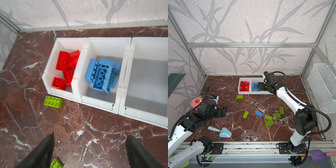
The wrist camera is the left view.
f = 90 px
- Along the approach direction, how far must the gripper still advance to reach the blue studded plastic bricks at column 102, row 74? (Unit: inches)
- Approx. 7.6 in.
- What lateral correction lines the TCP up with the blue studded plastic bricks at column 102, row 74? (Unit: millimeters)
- Just about 45 mm to the right.
